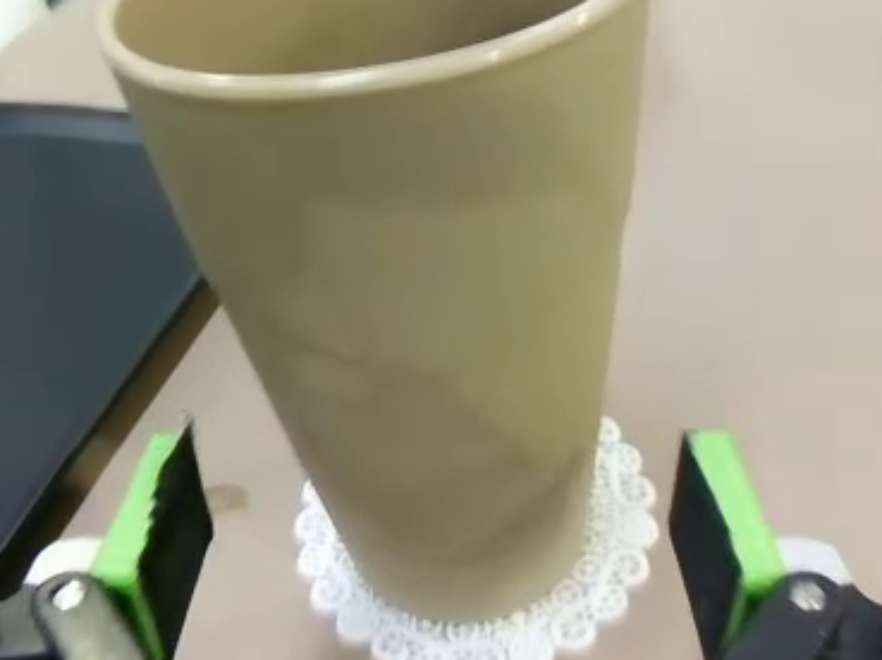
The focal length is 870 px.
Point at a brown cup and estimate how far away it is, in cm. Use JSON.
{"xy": [376, 72], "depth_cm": 9.6}
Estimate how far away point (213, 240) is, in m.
0.121
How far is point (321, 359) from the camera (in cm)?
12.9
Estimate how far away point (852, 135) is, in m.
0.339
